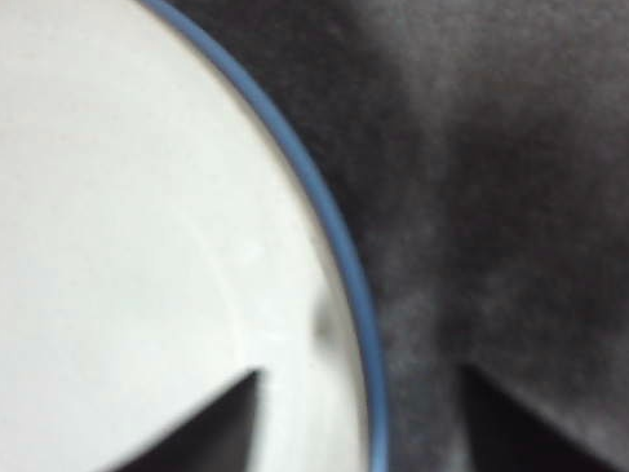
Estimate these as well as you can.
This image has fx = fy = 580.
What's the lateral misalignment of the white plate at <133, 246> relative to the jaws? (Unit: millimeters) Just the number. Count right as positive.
-59

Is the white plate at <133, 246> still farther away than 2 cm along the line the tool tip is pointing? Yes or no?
Yes

